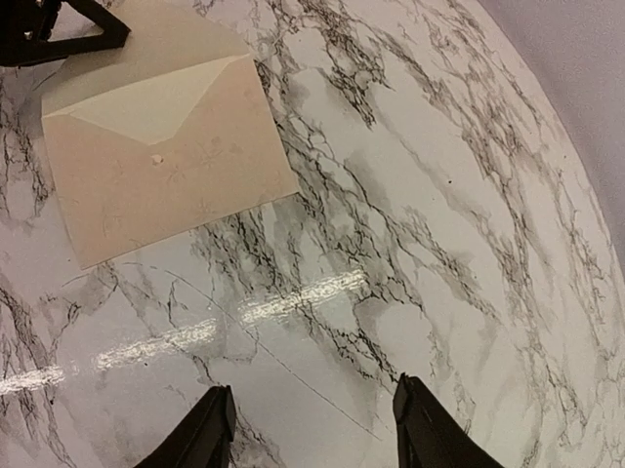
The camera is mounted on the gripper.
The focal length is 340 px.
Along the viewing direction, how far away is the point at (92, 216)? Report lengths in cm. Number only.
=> 19.9
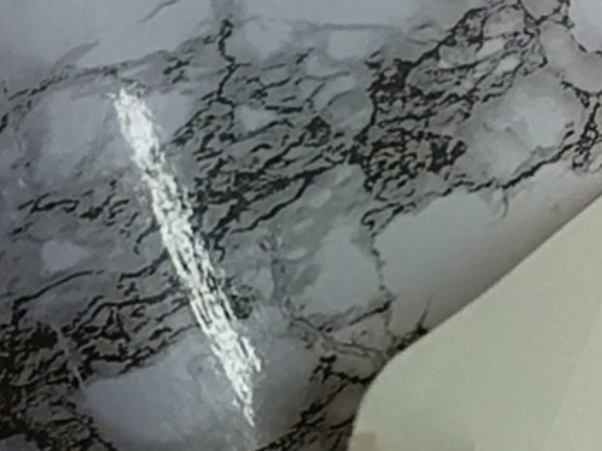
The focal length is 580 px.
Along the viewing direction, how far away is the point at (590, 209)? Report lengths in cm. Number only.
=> 12.6
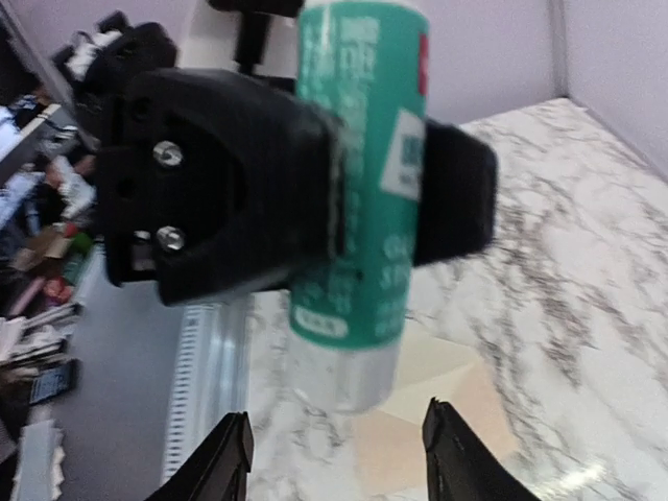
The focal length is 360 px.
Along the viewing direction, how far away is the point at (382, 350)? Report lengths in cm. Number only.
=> 5.3
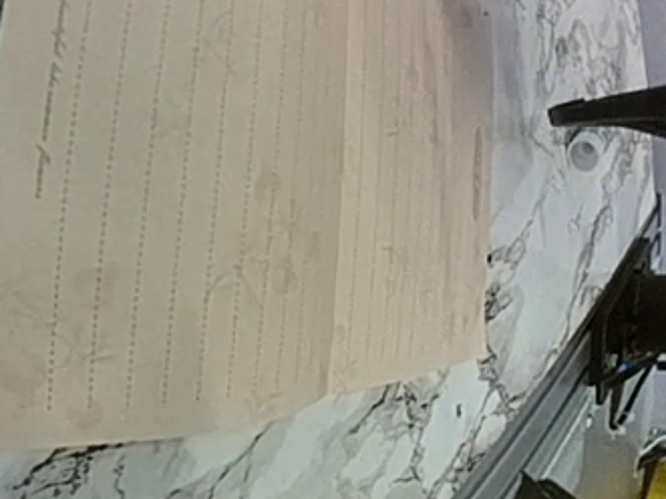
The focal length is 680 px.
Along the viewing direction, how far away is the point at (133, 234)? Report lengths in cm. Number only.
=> 12.8
